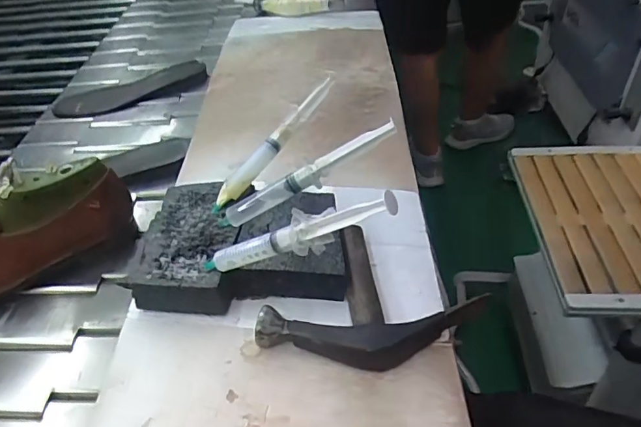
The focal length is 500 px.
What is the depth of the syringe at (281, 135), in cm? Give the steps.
Opposite edges: (329, 89), (213, 208)
Physical span ≈ 14.9 cm
Apparent span = √((329 − 213)² + (208 − 89)²) = 166 px
Depth = focal length × physical span / apparent span = 500 × 14.9 / 166 = 44.9 cm
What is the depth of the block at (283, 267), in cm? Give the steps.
Opposite edges: (224, 272), (346, 272)
Physical span ≈ 10.2 cm
Apparent span = 346 − 224 = 122 px
Depth = focal length × physical span / apparent span = 500 × 10.2 / 122 = 41.8 cm
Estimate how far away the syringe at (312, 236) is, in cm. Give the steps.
Opposite edges: (219, 272), (394, 194)
Physical span ≈ 13.0 cm
Apparent span = √((394 − 219)² + (272 − 194)²) = 192 px
Depth = focal length × physical span / apparent span = 500 × 13.0 / 192 = 33.9 cm
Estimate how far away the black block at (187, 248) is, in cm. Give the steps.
Opposite edges: (182, 185), (182, 313)
Physical span ≈ 11.1 cm
Apparent span = 313 − 185 = 128 px
Depth = focal length × physical span / apparent span = 500 × 11.1 / 128 = 43.4 cm
